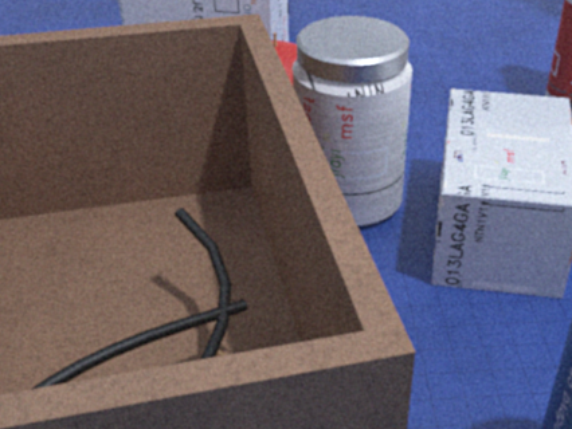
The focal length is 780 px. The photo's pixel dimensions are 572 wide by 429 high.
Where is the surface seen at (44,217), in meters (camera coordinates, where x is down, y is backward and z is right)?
(0.003, -0.530, -0.158)

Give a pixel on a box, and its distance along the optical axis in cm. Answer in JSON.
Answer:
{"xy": [508, 195], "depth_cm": 42.3}

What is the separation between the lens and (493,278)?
454 millimetres

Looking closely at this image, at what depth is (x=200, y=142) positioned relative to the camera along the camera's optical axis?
0.53 m

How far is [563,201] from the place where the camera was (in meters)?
0.42

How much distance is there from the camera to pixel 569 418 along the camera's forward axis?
0.957ft

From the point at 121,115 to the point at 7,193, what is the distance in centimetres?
9.1

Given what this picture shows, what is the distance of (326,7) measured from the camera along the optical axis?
2.706ft

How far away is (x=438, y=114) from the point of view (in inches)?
25.09

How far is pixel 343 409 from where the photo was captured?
268 mm

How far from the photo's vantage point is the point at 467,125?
486mm

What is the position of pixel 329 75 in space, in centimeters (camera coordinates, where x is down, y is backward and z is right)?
(-7.9, -45.4, 2.5)

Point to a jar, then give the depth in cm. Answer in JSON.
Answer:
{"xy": [357, 107], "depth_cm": 45.8}
